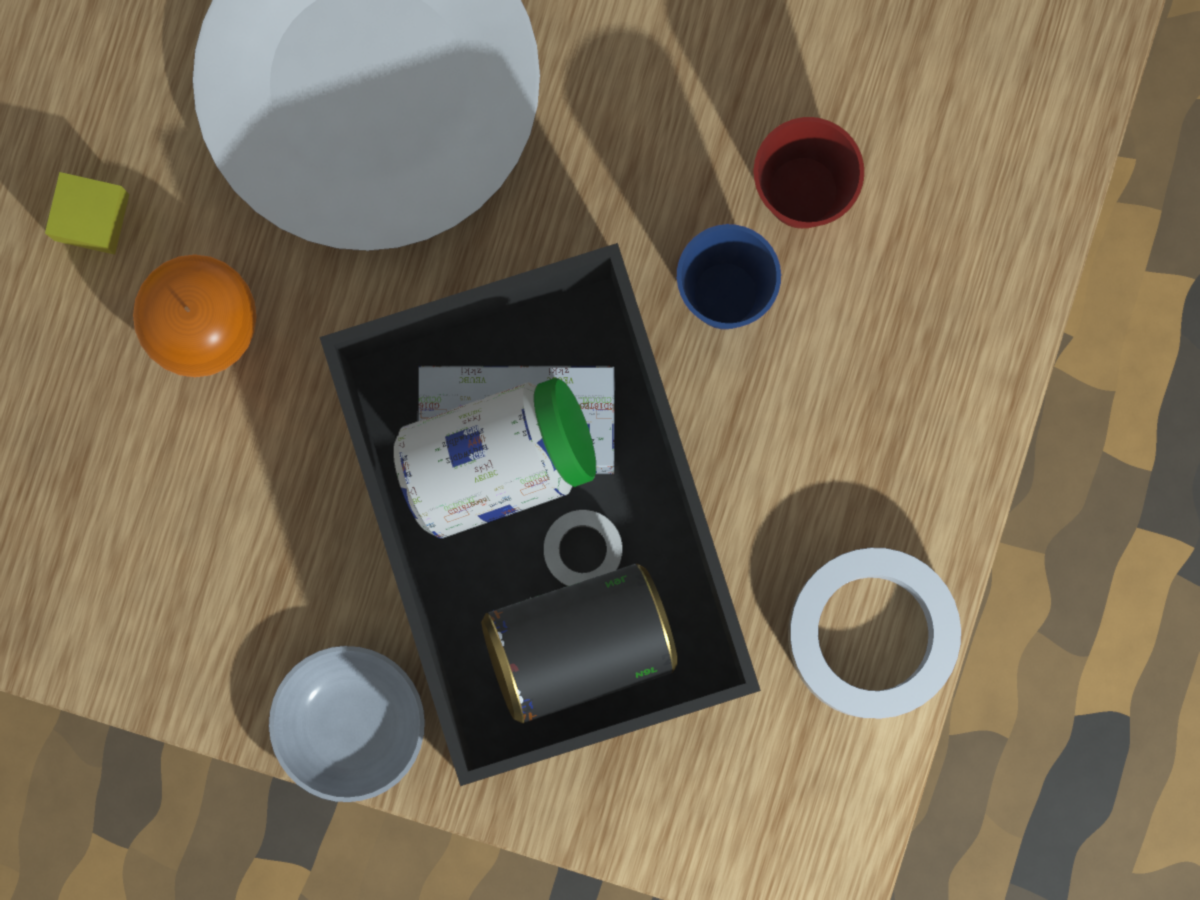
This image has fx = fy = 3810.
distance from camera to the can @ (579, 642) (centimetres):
241
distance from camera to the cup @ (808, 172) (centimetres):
256
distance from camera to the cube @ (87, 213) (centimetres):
252
